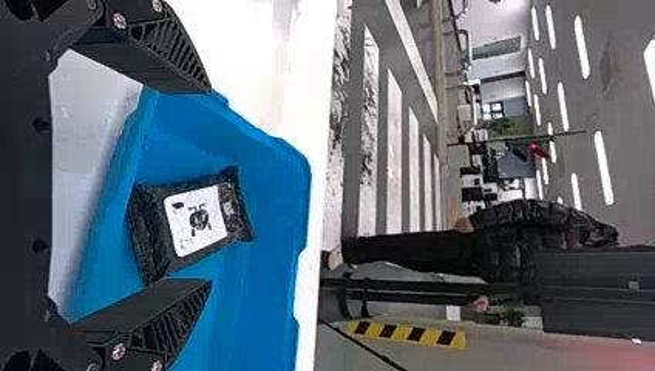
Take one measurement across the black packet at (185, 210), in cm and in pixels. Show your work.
True size: about 7.5 cm
Edge pixels: (179, 183), (198, 260)
Size in pixels = sqrt((198 - 179)^2 + (260 - 183)^2) = 79 px
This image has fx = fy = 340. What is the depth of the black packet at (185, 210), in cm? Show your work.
Distance from the camera = focal length * true size / size in pixels = 340 * 7.5 / 79 = 32.3 cm
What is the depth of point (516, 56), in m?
7.209
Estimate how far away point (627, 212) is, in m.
4.487
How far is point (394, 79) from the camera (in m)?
3.989
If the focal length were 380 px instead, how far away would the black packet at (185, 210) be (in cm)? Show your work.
Distance from the camera = focal length * true size / size in pixels = 380 * 7.5 / 79 = 36.1 cm
